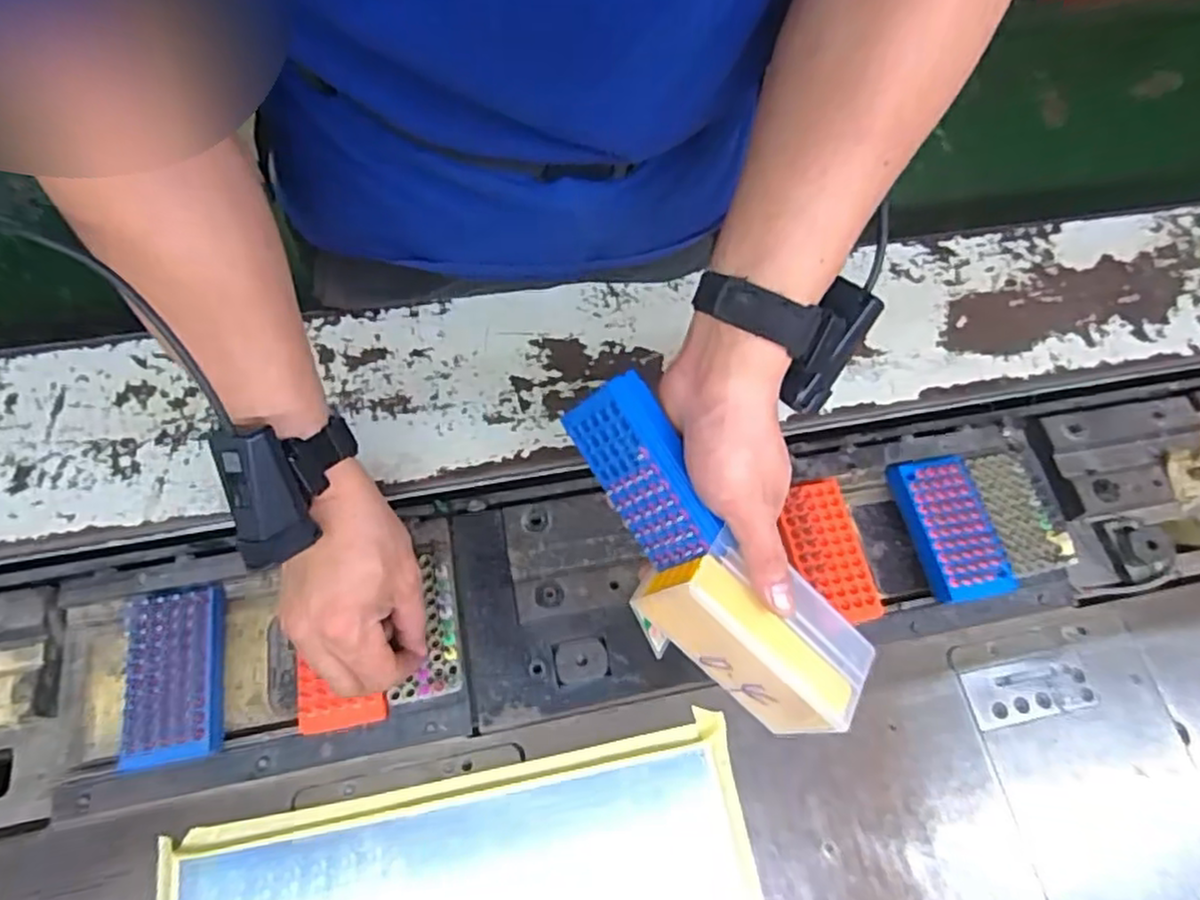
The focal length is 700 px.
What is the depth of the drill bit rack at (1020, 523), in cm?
56.6
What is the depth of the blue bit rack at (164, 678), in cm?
47.2
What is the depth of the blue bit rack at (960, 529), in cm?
55.9
